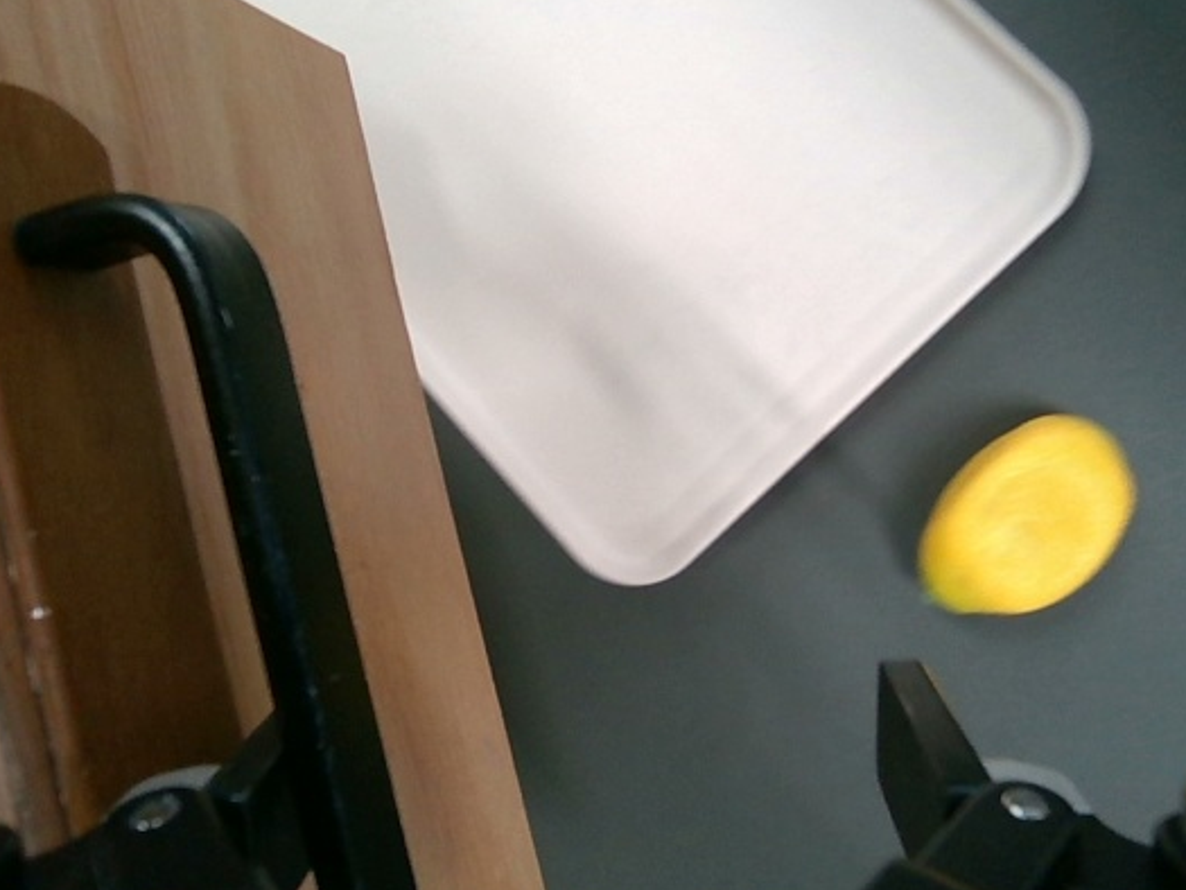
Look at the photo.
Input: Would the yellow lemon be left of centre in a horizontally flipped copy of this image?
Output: yes
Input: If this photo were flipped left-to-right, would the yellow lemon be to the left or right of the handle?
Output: left
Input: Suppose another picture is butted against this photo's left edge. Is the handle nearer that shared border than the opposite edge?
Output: yes
